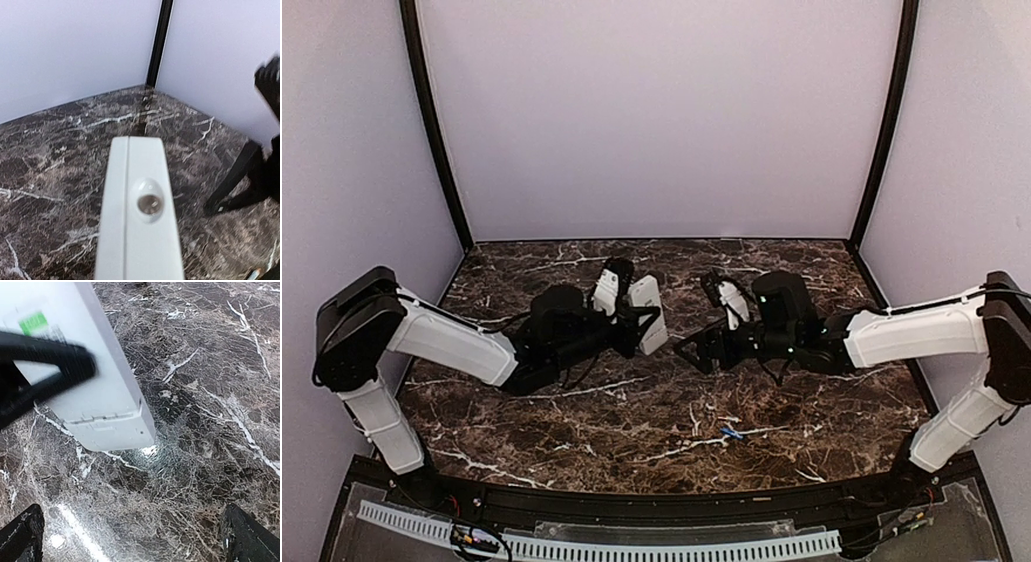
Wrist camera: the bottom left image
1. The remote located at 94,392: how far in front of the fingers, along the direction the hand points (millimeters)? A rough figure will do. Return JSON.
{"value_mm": 49}
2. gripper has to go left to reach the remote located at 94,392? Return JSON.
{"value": true}
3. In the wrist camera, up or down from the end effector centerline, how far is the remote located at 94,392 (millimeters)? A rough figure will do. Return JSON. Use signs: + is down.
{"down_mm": -40}
